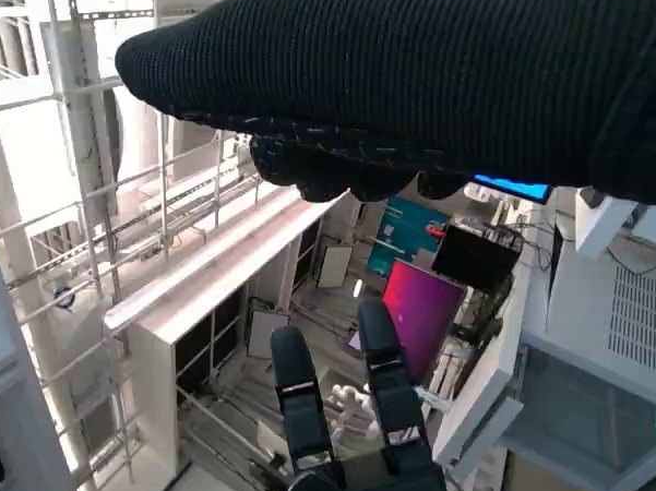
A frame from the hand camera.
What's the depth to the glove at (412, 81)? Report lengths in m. 0.061 m
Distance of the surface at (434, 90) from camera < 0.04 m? no
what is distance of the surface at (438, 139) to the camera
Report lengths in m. 0.064 m
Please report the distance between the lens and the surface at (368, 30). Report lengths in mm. 62 mm
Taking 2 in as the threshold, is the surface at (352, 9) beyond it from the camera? yes
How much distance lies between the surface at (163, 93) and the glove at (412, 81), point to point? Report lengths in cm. 4.5 cm
